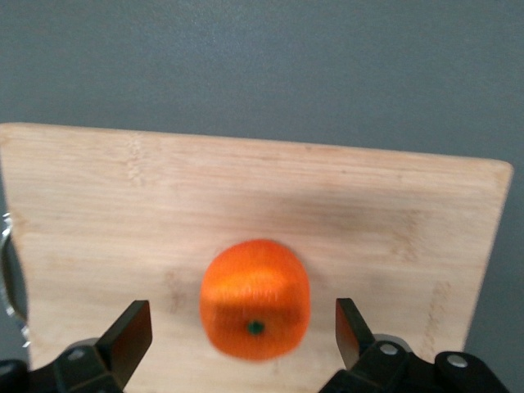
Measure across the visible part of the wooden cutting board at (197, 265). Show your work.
Actual span ≈ 32.5 cm
Endpoints: (20, 253), (480, 285)
Span in pixels = √((480 − 20)² + (285 − 253)²) = 461 px
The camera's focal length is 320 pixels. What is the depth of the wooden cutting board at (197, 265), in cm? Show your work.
Depth = focal length × actual span ÷ span in pixels = 320 × 32.5 ÷ 461 = 22.6 cm
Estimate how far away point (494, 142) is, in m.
0.206
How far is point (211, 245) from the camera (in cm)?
21.7
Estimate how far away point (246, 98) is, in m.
0.205
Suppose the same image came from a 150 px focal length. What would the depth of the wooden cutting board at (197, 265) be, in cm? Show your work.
Depth = focal length × actual span ÷ span in pixels = 150 × 32.5 ÷ 461 = 10.6 cm
